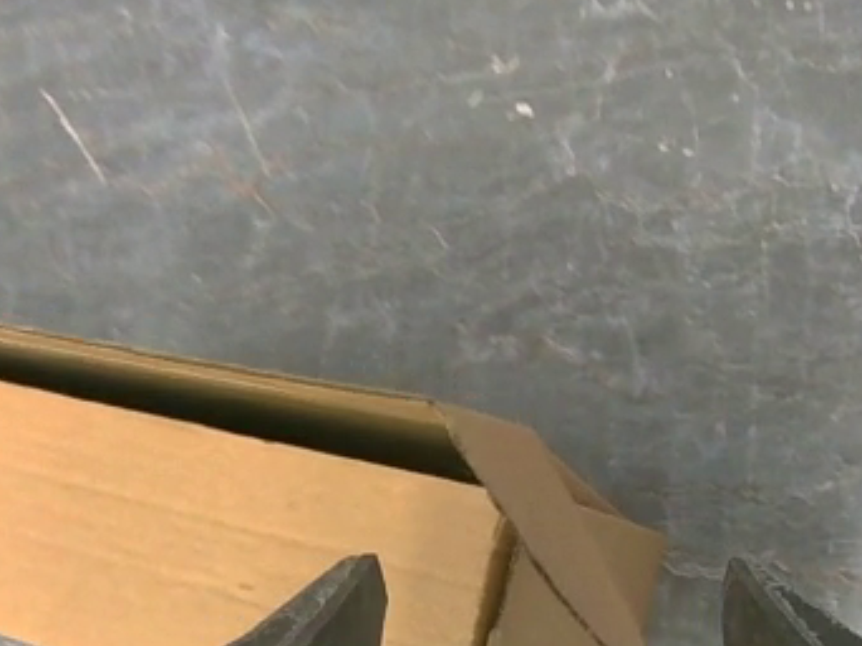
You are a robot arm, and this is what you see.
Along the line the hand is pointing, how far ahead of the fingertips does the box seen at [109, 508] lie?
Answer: Around 6 centimeters forward.
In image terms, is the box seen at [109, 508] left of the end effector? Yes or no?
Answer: Yes.
